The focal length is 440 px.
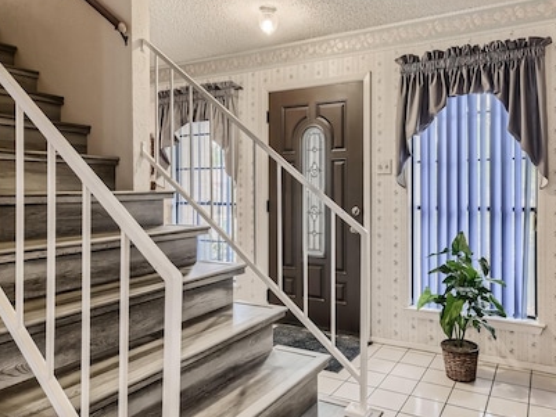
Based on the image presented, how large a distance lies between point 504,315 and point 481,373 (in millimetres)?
472

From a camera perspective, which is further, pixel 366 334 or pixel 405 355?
pixel 405 355

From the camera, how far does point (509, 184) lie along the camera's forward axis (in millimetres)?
3027

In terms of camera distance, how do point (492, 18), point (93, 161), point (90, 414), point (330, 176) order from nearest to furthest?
point (90, 414) < point (93, 161) < point (492, 18) < point (330, 176)

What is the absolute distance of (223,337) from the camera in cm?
197

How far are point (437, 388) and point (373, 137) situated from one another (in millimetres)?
1935

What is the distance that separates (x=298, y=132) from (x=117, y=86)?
1736 millimetres

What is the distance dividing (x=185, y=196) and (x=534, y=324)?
2509 millimetres

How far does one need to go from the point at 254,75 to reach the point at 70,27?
1.76m

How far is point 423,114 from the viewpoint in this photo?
10.8ft

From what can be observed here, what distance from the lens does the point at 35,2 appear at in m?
2.95

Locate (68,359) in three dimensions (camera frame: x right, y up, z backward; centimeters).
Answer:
(-73, -53, -169)

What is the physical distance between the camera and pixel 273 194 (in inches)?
163

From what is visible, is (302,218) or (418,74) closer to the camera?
(418,74)

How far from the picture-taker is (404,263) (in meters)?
3.50

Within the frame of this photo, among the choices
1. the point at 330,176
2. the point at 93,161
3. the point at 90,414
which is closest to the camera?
the point at 90,414

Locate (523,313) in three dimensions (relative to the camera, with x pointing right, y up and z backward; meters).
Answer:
(1.77, -0.76, -3.03)

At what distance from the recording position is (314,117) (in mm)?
3871

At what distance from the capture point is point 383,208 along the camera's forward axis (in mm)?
3574

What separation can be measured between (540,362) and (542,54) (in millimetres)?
2147

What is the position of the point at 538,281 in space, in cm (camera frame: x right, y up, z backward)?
(184, -52, -295)

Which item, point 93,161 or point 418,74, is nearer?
point 93,161

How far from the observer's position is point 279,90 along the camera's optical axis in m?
4.06
